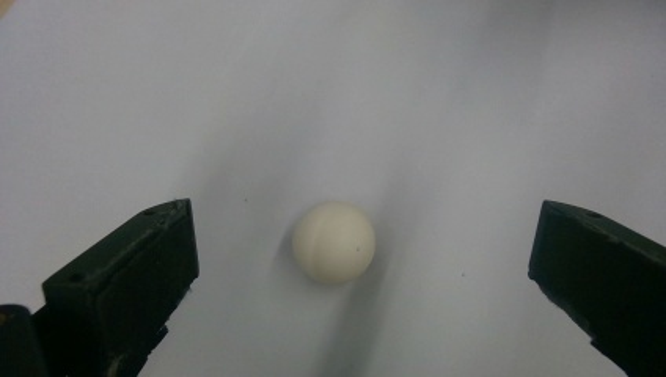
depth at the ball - 0.15 m.
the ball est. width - 0.04 m.
